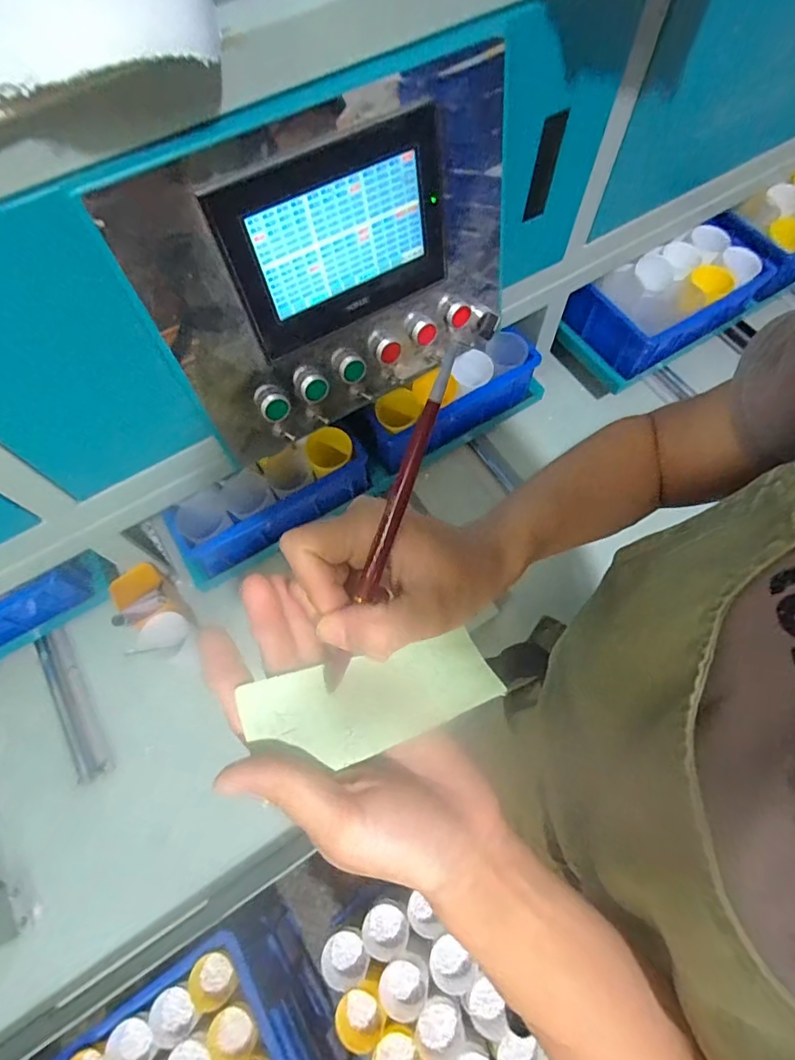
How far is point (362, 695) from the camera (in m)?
0.25
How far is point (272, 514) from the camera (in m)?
0.67
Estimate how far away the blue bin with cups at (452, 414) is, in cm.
77.6
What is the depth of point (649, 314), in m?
0.79
